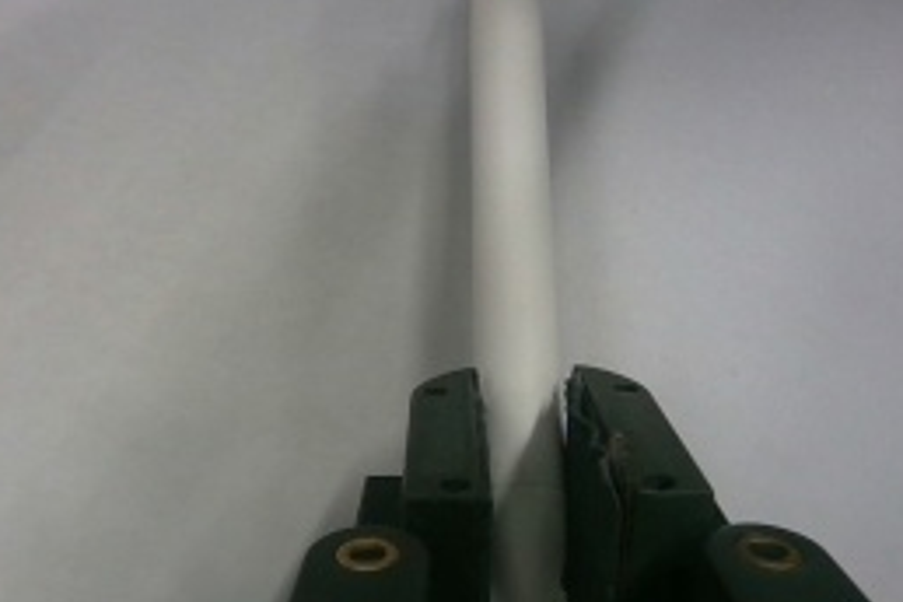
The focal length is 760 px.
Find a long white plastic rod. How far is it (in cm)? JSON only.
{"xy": [512, 253], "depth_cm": 9.7}
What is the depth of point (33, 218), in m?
0.149
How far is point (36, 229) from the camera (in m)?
0.148
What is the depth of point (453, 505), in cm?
7.4
